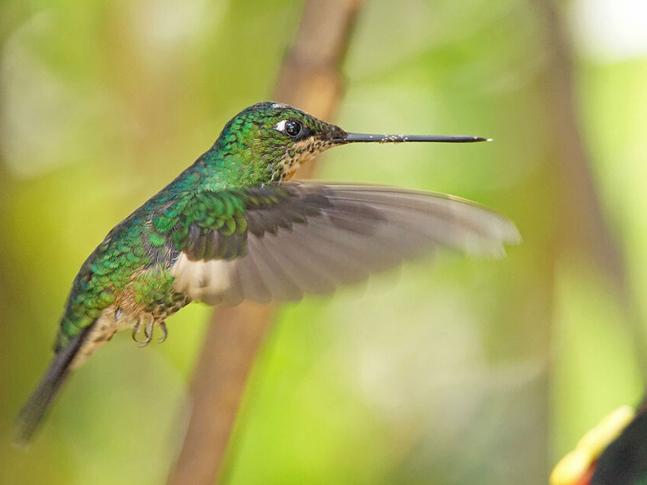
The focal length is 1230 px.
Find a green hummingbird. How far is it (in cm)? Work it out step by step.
Location: (254, 235)
Edge pixels: (65, 306), (479, 137)
Span in the image = √((479 - 65)² + (306 - 137)²) = 447 px
Real span ≈ 9.7 cm
Depth = focal length × real span / span in the image = 1230 × 9.7 / 447 = 26.7 cm
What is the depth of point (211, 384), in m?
0.287
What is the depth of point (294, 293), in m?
0.249
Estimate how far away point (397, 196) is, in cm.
24.1
